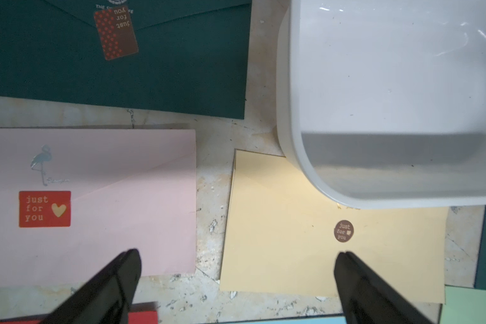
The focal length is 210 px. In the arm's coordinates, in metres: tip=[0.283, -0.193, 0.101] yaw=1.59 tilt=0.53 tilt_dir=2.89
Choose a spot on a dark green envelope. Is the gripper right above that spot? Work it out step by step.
Dark green envelope: pixel (27, 51)
Going straight down, the gripper lands at: (226, 208)
Error right in the image ≈ -0.153 m
Error up in the image ≈ 0.119 m
Image right, in the arm's axes = (cos(yaw), sin(yaw)) = (cos(1.59), sin(1.59)) = (-0.019, 1.000)
Image up, in the arm's axes = (-sin(yaw), cos(yaw)) = (-1.000, -0.019)
Move = error right × image right + error up × image up = -0.153 × (-0.019, 1.000) + 0.119 × (-1.000, -0.019) = (-0.116, -0.155) m
Goal = tip + move = (0.283, -0.193) + (-0.116, -0.155) = (0.167, -0.348) m
Length of the move = √((-0.116)² + (-0.155)²) = 0.194 m
Lined up (within 0.02 m)? 0.194 ≥ 0.02, so no
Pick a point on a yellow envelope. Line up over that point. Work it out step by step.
Yellow envelope: pixel (283, 247)
Going straight down, the gripper lands at: (226, 208)
Error right in the image ≈ 0.050 m
Error up in the image ≈ -0.034 m
Image right, in the arm's axes = (cos(yaw), sin(yaw)) = (cos(1.59), sin(1.59)) = (-0.019, 1.000)
Image up, in the arm's axes = (-sin(yaw), cos(yaw)) = (-1.000, -0.019)
Move = error right × image right + error up × image up = 0.050 × (-0.019, 1.000) + (-0.034) × (-1.000, -0.019) = (0.033, 0.051) m
Goal = tip + move = (0.283, -0.193) + (0.033, 0.051) = (0.316, -0.142) m
Length of the move = √(0.033² + 0.051²) = 0.061 m
Already lined up (within 0.02 m)? 0.061 ≥ 0.02, so no
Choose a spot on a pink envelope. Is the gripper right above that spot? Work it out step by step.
Pink envelope: pixel (126, 171)
Going straight down, the gripper lands at: (226, 208)
Error right in the image ≈ -0.080 m
Error up in the image ≈ 0.032 m
Image right, in the arm's axes = (cos(yaw), sin(yaw)) = (cos(1.59), sin(1.59)) = (-0.019, 1.000)
Image up, in the arm's axes = (-sin(yaw), cos(yaw)) = (-1.000, -0.019)
Move = error right × image right + error up × image up = -0.080 × (-0.019, 1.000) + 0.032 × (-1.000, -0.019) = (-0.030, -0.081) m
Goal = tip + move = (0.283, -0.193) + (-0.030, -0.081) = (0.253, -0.274) m
Length of the move = √((-0.030)² + (-0.081)²) = 0.086 m
Lined up (within 0.02 m)? 0.086 ≥ 0.02, so no
